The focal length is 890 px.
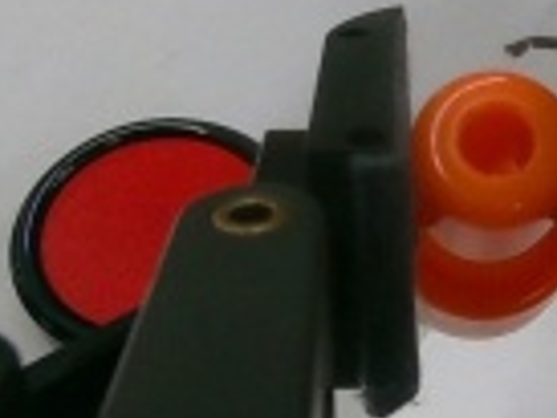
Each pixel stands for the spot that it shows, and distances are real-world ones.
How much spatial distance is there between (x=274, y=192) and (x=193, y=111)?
17.7 centimetres

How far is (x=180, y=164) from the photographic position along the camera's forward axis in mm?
231

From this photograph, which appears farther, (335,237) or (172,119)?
(172,119)

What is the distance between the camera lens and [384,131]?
0.08 metres

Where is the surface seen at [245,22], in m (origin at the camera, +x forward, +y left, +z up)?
(0.276, 0.009, 0.058)

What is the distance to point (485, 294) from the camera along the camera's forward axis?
107mm

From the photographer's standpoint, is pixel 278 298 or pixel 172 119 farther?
pixel 172 119

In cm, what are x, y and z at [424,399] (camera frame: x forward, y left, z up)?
(20.4, -3.4, -4.4)

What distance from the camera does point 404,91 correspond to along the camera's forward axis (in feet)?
0.31

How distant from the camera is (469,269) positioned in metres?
0.11

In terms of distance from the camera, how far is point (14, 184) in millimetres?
245

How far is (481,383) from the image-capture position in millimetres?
205

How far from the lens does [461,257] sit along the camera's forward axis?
0.351ft

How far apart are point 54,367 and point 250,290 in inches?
0.81

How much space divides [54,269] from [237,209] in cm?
14.2

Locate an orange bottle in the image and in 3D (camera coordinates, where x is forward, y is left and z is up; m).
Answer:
(489, 204), at (0.100, -0.024, 0.000)

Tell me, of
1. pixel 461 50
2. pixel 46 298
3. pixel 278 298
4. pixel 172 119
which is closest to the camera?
pixel 278 298
